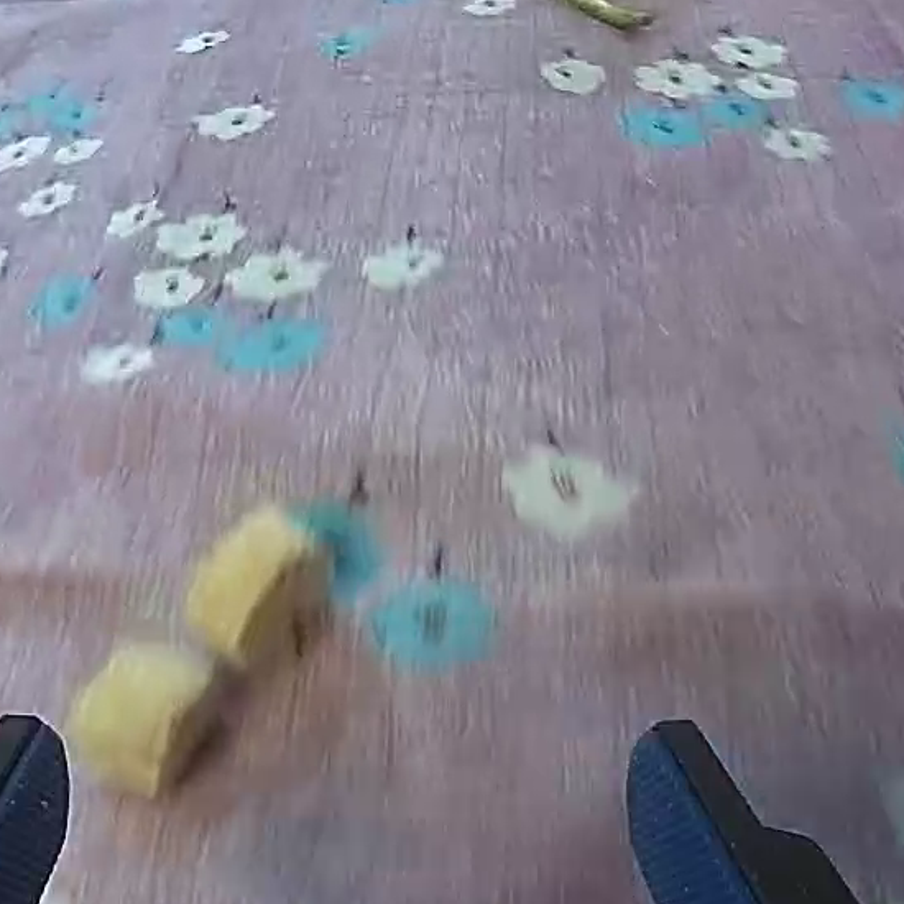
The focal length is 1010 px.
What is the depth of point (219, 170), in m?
0.311
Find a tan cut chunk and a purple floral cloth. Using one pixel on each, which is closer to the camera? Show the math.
Tan cut chunk: at (257, 592), depth ≈ 17.4 cm
Purple floral cloth: at (796, 362), depth ≈ 21.6 cm
Depths: 17.4 < 21.6
Closer to the camera: tan cut chunk
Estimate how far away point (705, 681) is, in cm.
17.1
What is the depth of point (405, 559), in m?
0.200
